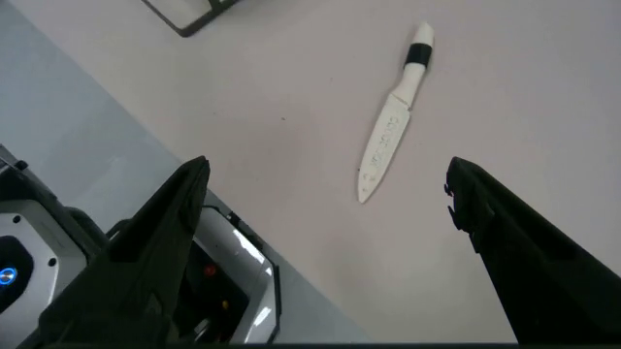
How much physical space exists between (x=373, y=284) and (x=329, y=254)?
0.142 ft

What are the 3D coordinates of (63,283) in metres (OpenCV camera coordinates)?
(-0.228, 0.102, 0.291)

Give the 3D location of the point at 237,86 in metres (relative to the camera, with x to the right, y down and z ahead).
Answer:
(-0.072, -0.086, 0.314)

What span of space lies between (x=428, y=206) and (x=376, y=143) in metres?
0.071

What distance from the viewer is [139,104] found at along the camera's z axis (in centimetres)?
31.8

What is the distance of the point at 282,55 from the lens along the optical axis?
320mm

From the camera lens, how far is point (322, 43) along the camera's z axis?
321 mm

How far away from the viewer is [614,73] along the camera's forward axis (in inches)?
11.69

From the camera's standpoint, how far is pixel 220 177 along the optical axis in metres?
0.294

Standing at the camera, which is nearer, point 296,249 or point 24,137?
point 296,249

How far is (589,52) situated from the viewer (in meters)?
0.303

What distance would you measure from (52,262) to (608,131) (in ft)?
1.718

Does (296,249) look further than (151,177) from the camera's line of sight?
No

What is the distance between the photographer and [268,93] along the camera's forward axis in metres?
0.310

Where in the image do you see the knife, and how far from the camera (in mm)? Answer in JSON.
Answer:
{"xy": [394, 136], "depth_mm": 290}

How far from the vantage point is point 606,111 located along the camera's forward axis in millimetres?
288

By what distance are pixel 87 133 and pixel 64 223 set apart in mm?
1072

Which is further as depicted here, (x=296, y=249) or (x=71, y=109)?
(x=71, y=109)
